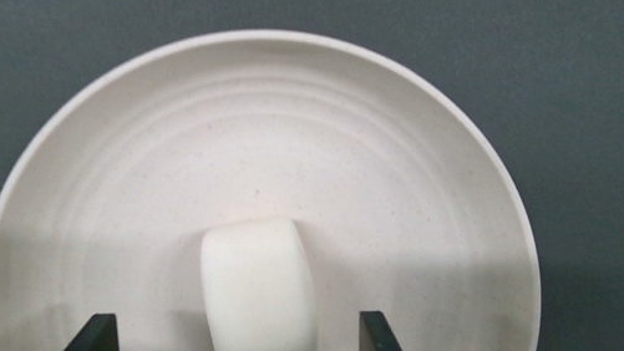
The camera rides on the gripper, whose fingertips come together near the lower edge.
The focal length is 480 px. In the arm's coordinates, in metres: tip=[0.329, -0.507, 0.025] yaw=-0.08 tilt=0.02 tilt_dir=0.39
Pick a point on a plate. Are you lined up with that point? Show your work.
Plate: pixel (117, 176)
Going straight down, the gripper lands at: (240, 345)
Offset right in the image ≈ -0.046 m
Offset up in the image ≈ 0.058 m
Image right, in the arm's axes = (cos(yaw), sin(yaw)) = (cos(-0.08), sin(-0.08)) = (0.997, -0.080)
Image up, in the arm's axes = (-sin(yaw), cos(yaw)) = (0.080, 0.997)
Move = offset right × image right + offset up × image up = -0.046 × (0.997, -0.080) + 0.058 × (0.080, 0.997) = (-0.041, 0.062) m
New position = tip + move = (0.329, -0.507) + (-0.041, 0.062) = (0.288, -0.445) m
Distance to move = √((-0.041)² + 0.062²) = 0.074 m
Lined up (within 0.02 m)? 0.074 ≥ 0.02, so no
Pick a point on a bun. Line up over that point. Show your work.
Bun: pixel (257, 309)
Going straight down, the gripper lands at: (240, 345)
Offset right in the image ≈ 0.006 m
Offset up in the image ≈ 0.013 m
Image right, in the arm's axes = (cos(yaw), sin(yaw)) = (cos(-0.08), sin(-0.08)) = (0.997, -0.080)
Image up, in the arm's axes = (-sin(yaw), cos(yaw)) = (0.080, 0.997)
Move = offset right × image right + offset up × image up = 0.006 × (0.997, -0.080) + 0.013 × (0.080, 0.997) = (0.007, 0.012) m
New position = tip + move = (0.329, -0.507) + (0.007, 0.012) = (0.336, -0.495) m
Distance to move = √(0.007² + 0.012²) = 0.014 m
Lined up before the move (within 0.02 m)? 0.014 < 0.02, so yes
